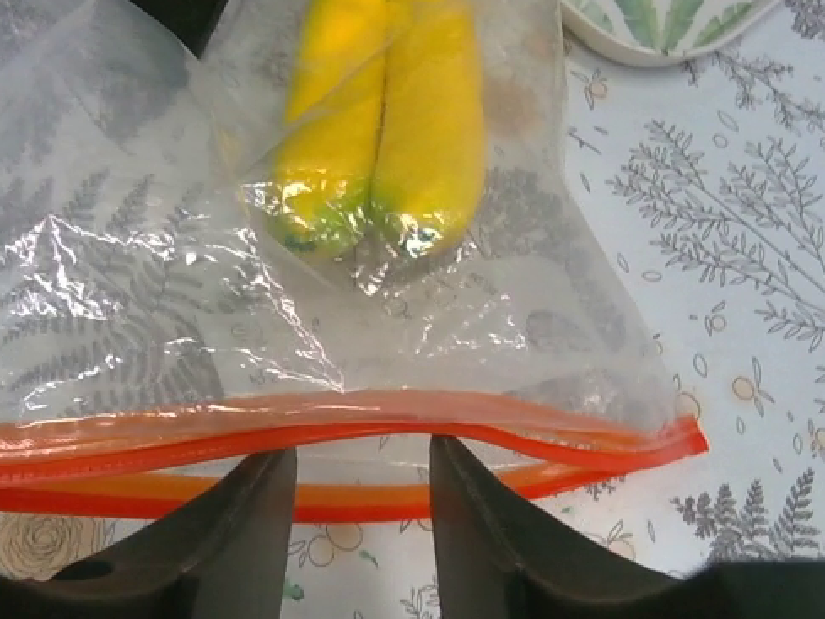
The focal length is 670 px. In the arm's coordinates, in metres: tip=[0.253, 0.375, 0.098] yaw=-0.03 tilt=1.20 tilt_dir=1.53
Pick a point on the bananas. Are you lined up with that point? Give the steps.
Bananas: at (392, 112)
Spot straight below the gripper: (352, 493)
Error right in the picture ≈ 0.012 m
Error up in the picture ≈ 0.134 m
Picture right, in the arm's axes = (cos(yaw), sin(yaw)) = (cos(-0.03), sin(-0.03)) = (1.000, -0.030)
Picture up, in the arm's axes = (-sin(yaw), cos(yaw)) = (0.030, 1.000)
Move = error right * picture right + error up * picture up = 0.012 * (1.000, -0.030) + 0.134 * (0.030, 1.000) = (0.016, 0.134) m
Target = tip + move = (0.253, 0.375) + (0.016, 0.134) = (0.269, 0.509) m
Length of the move = sqrt(0.016^2 + 0.134^2) = 0.135 m
Lined up (within 0.02 m)? 0.135 >= 0.02, so no
